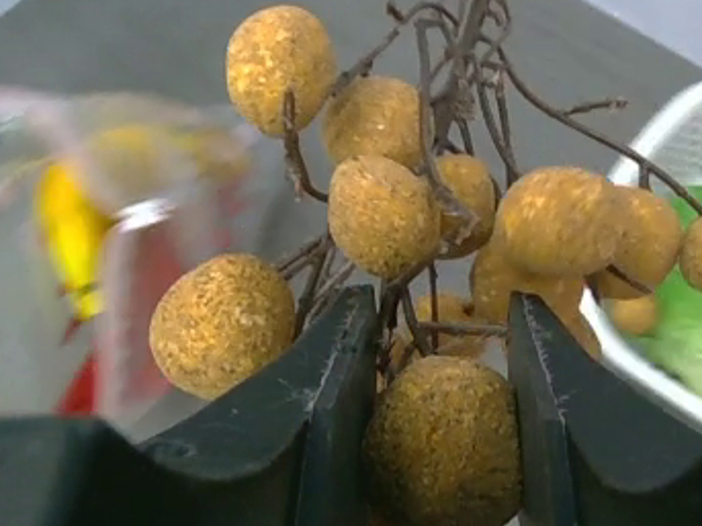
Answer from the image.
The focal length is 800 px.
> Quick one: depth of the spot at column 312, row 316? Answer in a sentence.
The estimated depth of the spot at column 312, row 316 from the camera is 15.5 centimeters.
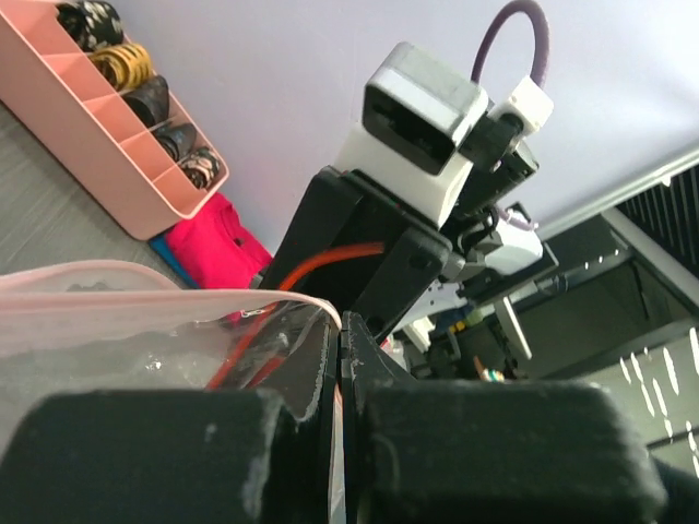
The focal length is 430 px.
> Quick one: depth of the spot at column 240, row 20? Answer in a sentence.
The estimated depth of the spot at column 240, row 20 from the camera is 65.1 centimeters.
